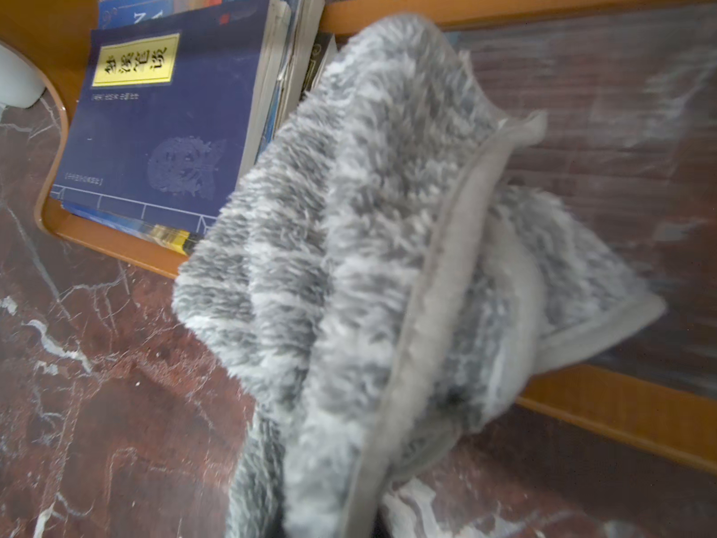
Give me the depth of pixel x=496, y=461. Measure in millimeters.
139 mm

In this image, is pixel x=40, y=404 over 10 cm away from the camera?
yep

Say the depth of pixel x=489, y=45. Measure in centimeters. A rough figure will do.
18 cm

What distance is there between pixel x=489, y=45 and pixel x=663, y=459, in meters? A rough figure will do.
0.20 m

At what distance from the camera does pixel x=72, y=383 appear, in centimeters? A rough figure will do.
22 cm

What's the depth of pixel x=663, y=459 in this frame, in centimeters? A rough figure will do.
13 cm

